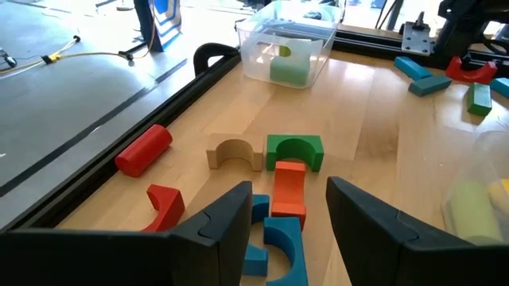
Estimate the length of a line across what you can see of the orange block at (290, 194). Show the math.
Real size ≈ 3.0 cm
Edges: (273, 194), (304, 194)
Size in the image = 304 − 273 = 31 px
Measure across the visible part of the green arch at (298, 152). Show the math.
Real size ≈ 6.0 cm
Edges: (266, 152), (323, 153)
Size in the image = √((323 − 266)² + (153 − 152)²) = 57 px
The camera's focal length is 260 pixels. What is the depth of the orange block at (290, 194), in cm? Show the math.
Depth = focal length × real size ÷ size in the image = 260 × 3.0 ÷ 31 = 25.2 cm
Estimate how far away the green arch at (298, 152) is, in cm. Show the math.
Depth = focal length × real size ÷ size in the image = 260 × 6.0 ÷ 57 = 27.4 cm
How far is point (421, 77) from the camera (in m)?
0.43
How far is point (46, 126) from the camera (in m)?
1.73
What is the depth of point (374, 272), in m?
0.07
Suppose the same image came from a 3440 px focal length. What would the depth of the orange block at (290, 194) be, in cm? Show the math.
Depth = focal length × real size ÷ size in the image = 3440 × 3.0 ÷ 31 = 332.9 cm
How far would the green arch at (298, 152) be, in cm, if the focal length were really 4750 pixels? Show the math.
Depth = focal length × real size ÷ size in the image = 4750 × 6.0 ÷ 57 = 500.0 cm
